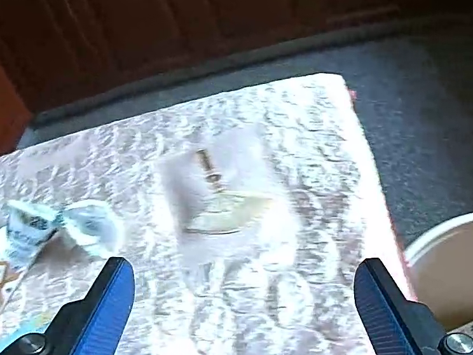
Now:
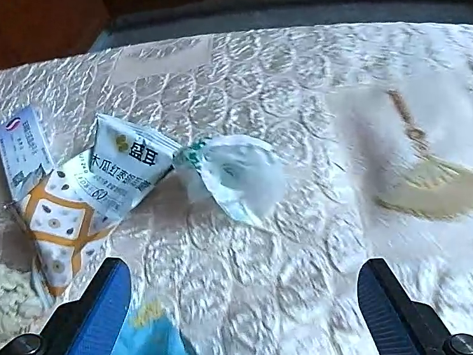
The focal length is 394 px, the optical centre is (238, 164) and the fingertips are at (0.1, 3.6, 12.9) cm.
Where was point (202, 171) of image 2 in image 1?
[68, 226]
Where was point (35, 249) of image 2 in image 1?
out of view
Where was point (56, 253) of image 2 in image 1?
out of view
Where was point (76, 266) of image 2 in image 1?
[1, 299]
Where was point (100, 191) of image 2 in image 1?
[14, 252]
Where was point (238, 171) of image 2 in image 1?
[94, 224]
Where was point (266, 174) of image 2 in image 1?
[112, 223]
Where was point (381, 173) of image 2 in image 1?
[188, 209]
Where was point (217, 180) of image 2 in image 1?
[79, 231]
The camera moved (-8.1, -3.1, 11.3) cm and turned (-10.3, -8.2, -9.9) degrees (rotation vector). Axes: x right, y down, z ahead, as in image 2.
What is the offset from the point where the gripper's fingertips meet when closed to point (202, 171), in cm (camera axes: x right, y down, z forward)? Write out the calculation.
Same point in image 1: (68, 226)
Lens distortion: too large to triangulate
Depth by eye ≈ 21.5 cm
Right of the camera = (x - centre x) × depth / focal length = (202 - 238) × 21.5 / 394 = -2.0 cm
Down from the camera = (y - centre y) × depth / focal length = (171 - 164) × 21.5 / 394 = 0.4 cm
Offset = (right, down, depth) - fingertips = (-2.0, 0.4, 21.5) - (0.1, 3.6, 12.9) = (-2.1, -3.2, 8.6) cm
If I closed now, would that point be between the fingertips? no
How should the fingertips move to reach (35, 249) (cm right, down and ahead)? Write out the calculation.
Same point in image 1: out of view, so can't triangulate
Depth by eye ≈ 22.4 cm
Right of the camera ≈ -13.0 cm
Down from the camera ≈ 5.5 cm
Offset = (right, down, depth) - fingertips = (-13.0, 5.5, 22.4) - (0.1, 3.6, 12.9) = (-13.1, 1.9, 9.5) cm
If I closed now, would that point be between the fingertips? no
